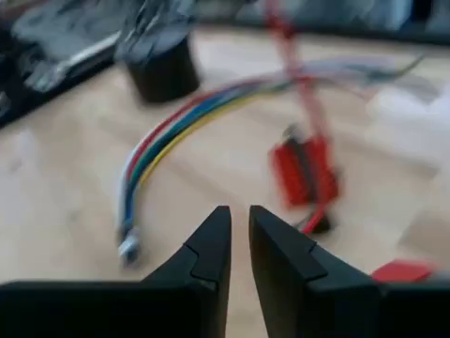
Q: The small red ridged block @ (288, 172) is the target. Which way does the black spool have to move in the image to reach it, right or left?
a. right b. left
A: a. right
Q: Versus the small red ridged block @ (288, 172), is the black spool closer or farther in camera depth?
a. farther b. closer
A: a. farther
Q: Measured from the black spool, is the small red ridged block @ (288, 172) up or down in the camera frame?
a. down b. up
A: a. down
